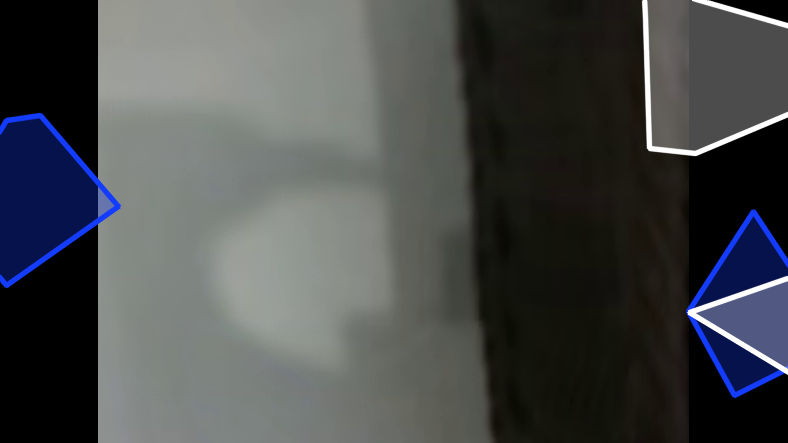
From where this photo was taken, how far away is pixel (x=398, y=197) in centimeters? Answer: 27.4 cm, roughly.
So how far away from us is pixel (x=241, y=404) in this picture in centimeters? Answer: Close to 26.1 cm.
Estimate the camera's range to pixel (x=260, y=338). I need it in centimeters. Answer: Close to 26.3 cm.
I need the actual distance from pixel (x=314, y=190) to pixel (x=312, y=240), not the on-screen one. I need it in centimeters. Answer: It's about 1.3 cm.
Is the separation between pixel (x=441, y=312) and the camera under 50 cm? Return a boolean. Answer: true
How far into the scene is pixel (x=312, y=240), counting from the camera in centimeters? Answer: Around 26.7 cm.
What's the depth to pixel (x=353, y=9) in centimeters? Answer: Maybe 27.2 cm.
